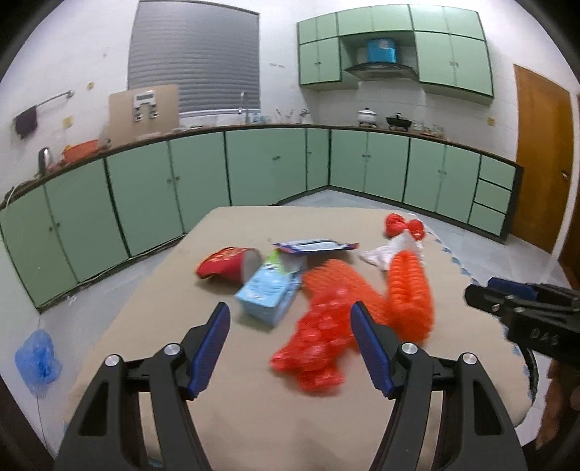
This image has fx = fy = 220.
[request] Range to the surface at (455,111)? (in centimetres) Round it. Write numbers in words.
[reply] one hundred fifty-five centimetres
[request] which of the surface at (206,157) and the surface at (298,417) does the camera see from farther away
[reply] the surface at (206,157)
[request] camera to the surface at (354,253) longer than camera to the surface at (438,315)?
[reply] yes
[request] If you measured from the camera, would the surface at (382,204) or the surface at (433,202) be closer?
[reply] the surface at (433,202)
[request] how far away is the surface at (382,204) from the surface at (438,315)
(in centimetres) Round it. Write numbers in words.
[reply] two hundred eleven centimetres
